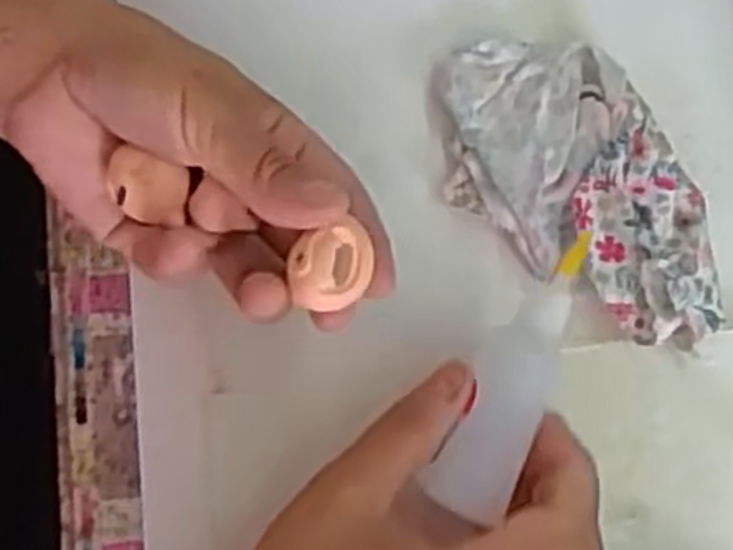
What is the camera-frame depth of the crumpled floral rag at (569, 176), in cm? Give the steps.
Edges: (434, 64), (723, 319)
Physical size across the view ≈ 14.9 cm
Size in pixels = √((723 − 434)² + (319 − 64)²) = 385 px
Focal length ≈ 1050 px
Depth = focal length × physical size / size in pixels = 1050 × 14.9 / 385 = 40.6 cm
